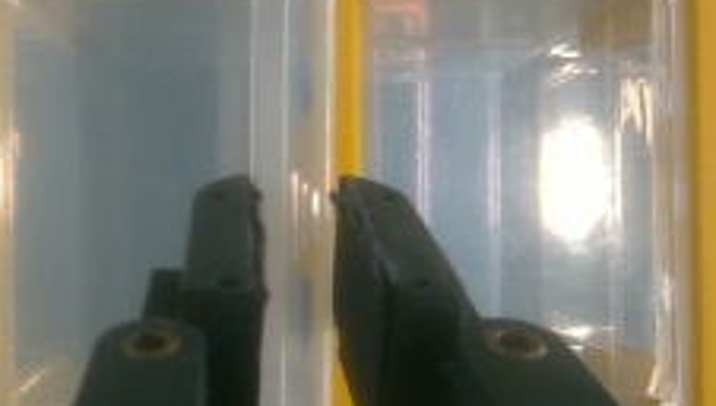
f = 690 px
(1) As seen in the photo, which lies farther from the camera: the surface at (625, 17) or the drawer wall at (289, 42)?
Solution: surface at (625, 17)
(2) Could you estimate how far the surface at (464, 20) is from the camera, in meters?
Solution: 0.195
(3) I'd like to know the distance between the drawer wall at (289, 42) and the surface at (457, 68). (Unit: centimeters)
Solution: 11.2
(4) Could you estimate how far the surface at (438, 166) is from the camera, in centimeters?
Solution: 19.5
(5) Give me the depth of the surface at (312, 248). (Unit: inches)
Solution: 3.6
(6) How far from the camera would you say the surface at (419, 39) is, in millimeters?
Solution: 193
